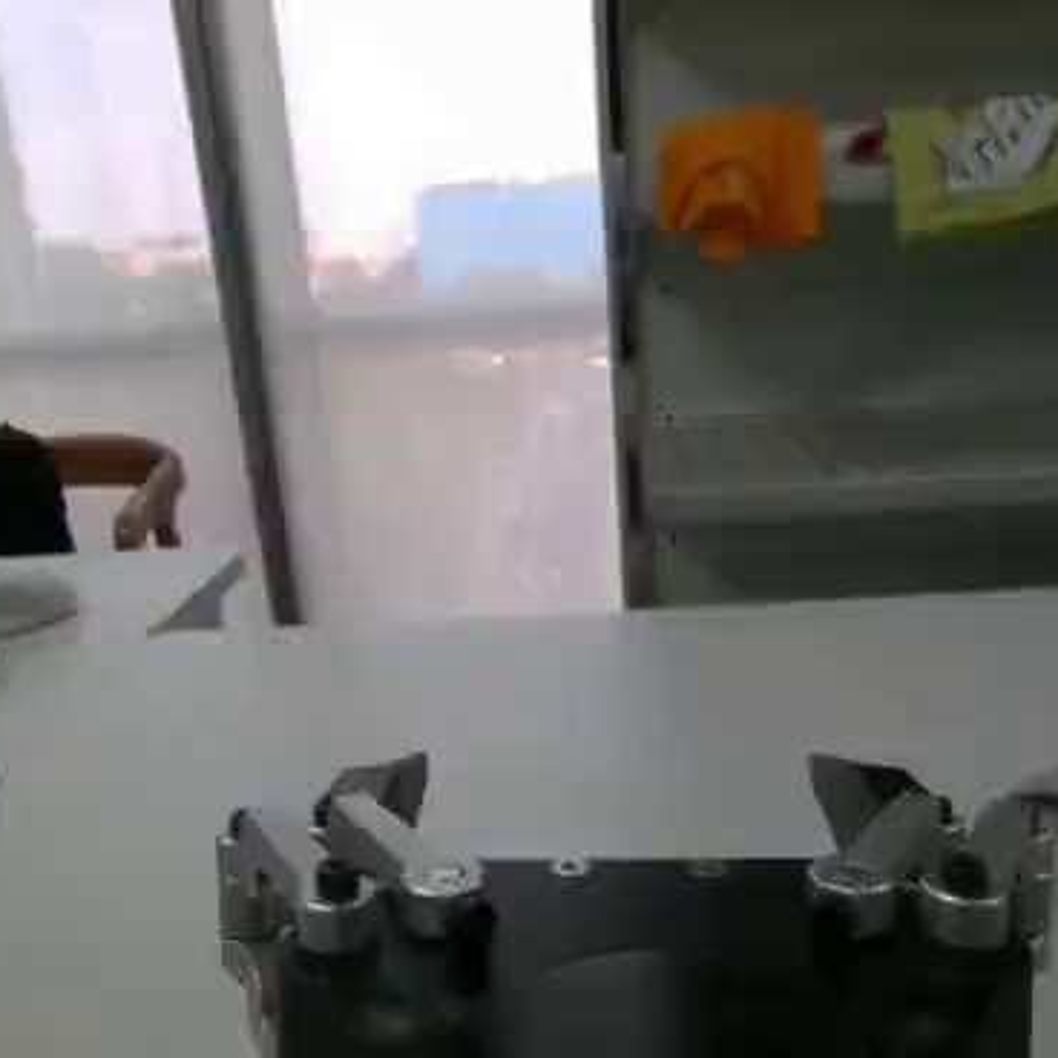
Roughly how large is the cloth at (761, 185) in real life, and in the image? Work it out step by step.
Physical size ≈ 17.8 cm
Edges: (659, 185), (820, 185)
Size in the image = 820 − 659 = 161 px
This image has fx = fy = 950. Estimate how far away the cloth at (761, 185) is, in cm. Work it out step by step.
Depth = focal length × physical size ÷ size in the image = 950 × 17.8 ÷ 161 = 105.0 cm
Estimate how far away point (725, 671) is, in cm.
54.0
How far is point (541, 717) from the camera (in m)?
0.508
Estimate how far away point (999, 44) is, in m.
1.371
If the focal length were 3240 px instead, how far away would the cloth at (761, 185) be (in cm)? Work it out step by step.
Depth = focal length × physical size ÷ size in the image = 3240 × 17.8 ÷ 161 = 358.2 cm
